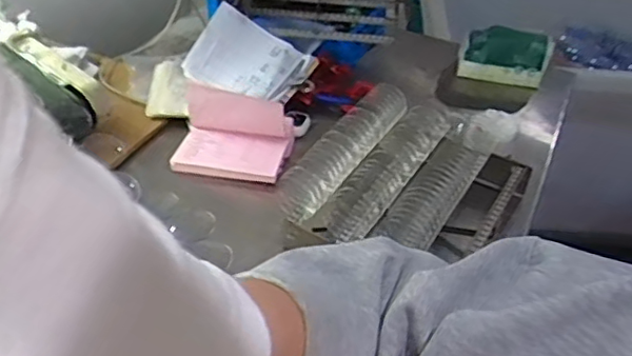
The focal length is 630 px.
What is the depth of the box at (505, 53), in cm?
128.0
